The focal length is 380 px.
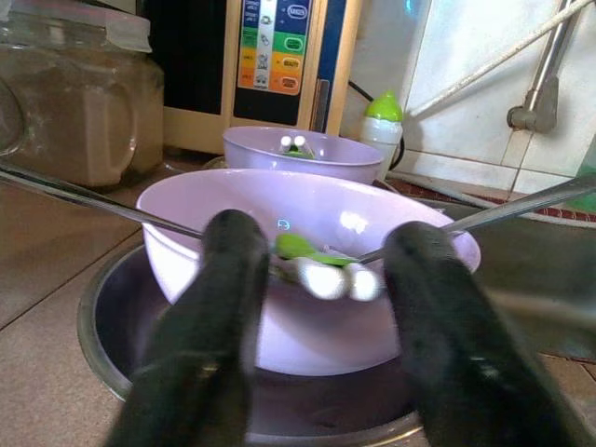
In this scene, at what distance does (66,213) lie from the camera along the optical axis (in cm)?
29.2

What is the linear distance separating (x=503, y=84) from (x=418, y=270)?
1.859 ft

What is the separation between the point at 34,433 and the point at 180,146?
0.352 m

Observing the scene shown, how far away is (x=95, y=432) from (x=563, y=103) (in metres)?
0.658

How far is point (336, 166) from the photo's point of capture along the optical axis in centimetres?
27.5

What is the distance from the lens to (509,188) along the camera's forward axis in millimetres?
588

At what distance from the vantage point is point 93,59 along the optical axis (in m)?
0.284

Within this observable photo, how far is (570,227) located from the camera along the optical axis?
49.2 centimetres

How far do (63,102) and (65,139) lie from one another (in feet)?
0.094

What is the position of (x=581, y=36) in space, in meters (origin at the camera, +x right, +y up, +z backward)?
(0.382, 0.253, -0.508)

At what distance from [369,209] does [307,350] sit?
0.132m

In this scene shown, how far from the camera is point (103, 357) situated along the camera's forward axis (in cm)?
12.6

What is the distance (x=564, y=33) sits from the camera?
48.6 centimetres

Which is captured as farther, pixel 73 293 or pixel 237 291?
pixel 73 293

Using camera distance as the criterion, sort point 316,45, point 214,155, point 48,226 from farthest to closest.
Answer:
1. point 214,155
2. point 316,45
3. point 48,226

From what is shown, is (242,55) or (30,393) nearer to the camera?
(30,393)

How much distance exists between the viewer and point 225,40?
0.391 meters

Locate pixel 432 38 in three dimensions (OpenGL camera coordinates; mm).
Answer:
(186, 259, -525)

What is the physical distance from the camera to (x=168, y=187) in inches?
7.71

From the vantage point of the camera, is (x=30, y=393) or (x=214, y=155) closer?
(x=30, y=393)

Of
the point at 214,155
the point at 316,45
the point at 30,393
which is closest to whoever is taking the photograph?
the point at 30,393

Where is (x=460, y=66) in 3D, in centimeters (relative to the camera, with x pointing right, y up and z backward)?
(22.8, 22.3, -53.3)

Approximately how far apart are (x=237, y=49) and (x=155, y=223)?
0.307 meters
